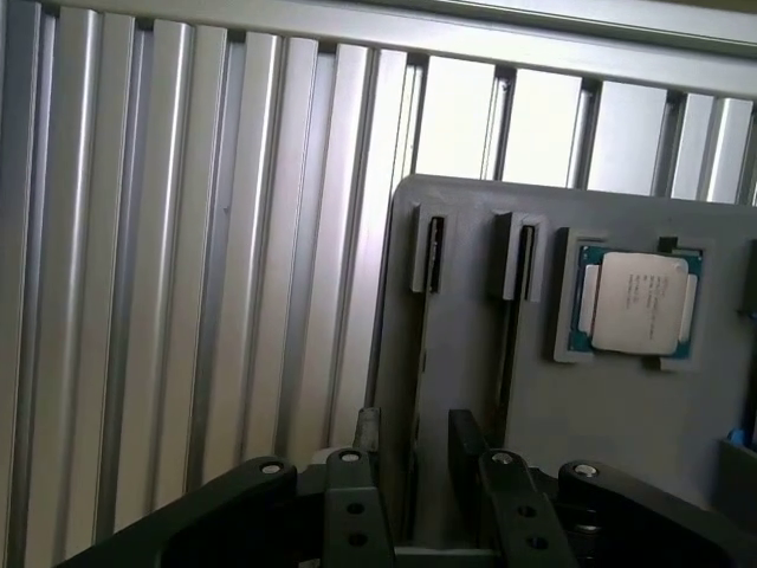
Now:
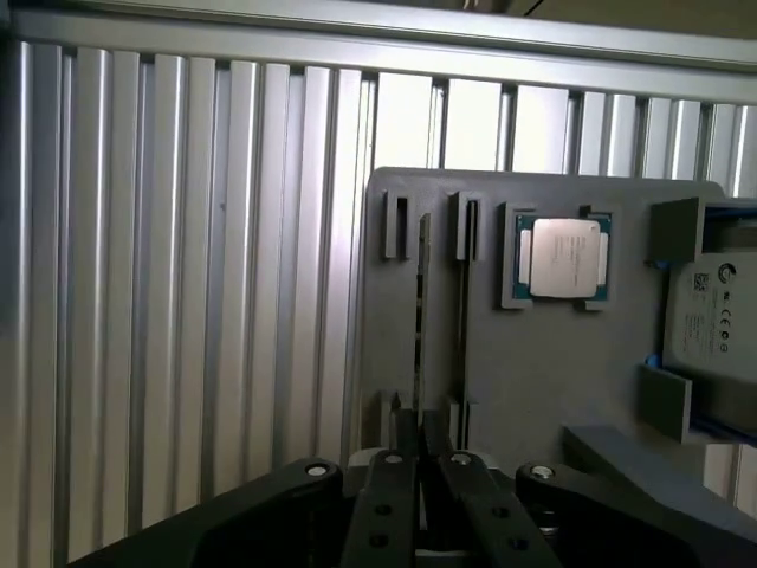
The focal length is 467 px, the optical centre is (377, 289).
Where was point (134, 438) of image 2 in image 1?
[109, 468]
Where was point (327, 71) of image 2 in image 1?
[364, 51]
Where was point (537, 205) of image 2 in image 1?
[609, 234]
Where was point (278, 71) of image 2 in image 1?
[304, 47]
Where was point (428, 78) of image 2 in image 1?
[491, 66]
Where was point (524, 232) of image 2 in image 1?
[590, 267]
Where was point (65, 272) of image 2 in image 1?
[40, 272]
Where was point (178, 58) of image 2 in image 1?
[182, 25]
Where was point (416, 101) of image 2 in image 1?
[474, 93]
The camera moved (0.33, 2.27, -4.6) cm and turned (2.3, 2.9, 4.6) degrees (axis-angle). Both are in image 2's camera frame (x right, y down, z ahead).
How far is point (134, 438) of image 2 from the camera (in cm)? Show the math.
Same point in image 1: (109, 468)
Lens distortion: small
With the camera's turn undone = (109, 468) rotated by (-2.3, -2.9, -4.6) degrees = (88, 519)
Disparity in y = 519 - 438 = 81 px
Pixels from centre = 519 - 289 = 230 px
Depth = (focal length * move down - pixels from centre * move ahead) / disparity = (467 * 2.27 - 230 * (-4.6)) / 81 = (1060.09 - (-1058)) / 81 = 2118.09 / 81 = 26.1 cm
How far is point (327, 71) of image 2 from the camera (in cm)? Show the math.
Same point in image 1: (364, 51)
Lens distortion: small
With the camera's turn undone = (364, 51) rotated by (-2.3, -2.9, -4.6) degrees = (323, 76)
Disparity in y = 76 - 71 = 5 px, too small to triangulate
Depth by eye ~ 25.6 cm
